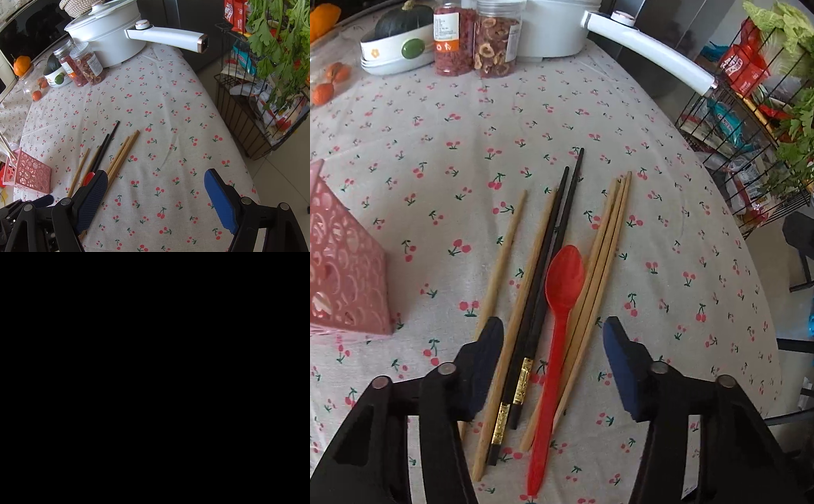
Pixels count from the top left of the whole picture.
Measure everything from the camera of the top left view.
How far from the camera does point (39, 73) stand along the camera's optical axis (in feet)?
1.342

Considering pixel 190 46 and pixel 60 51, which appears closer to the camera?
pixel 190 46

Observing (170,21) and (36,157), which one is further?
(170,21)

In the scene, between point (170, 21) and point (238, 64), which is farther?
point (170, 21)

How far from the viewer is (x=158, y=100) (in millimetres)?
309

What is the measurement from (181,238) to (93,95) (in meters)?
0.375

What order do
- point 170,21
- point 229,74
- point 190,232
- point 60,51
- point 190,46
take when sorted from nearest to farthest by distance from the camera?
point 190,232 < point 190,46 < point 60,51 < point 229,74 < point 170,21

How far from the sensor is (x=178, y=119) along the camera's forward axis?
27.2 centimetres

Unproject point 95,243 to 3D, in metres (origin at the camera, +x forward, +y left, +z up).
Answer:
(0.172, 0.102, -0.200)

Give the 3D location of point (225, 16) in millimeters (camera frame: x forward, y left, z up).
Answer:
(254, -171, 271)

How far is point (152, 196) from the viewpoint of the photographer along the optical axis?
20.7 centimetres

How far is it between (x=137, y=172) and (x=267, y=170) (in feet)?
1.747

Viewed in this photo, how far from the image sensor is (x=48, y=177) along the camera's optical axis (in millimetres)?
252

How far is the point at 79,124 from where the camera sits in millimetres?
323

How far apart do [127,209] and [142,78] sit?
0.972 ft

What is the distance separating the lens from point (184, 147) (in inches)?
9.44

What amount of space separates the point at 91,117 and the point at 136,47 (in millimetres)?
242

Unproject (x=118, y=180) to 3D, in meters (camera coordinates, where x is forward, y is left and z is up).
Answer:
(0.232, 0.062, -0.093)

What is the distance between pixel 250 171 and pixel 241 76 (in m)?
0.359

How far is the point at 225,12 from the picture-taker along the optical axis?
0.246 metres

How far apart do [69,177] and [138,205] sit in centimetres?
15.9

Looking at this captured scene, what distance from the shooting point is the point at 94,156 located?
0.266 metres

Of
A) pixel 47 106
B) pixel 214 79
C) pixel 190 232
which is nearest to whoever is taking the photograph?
pixel 190 232
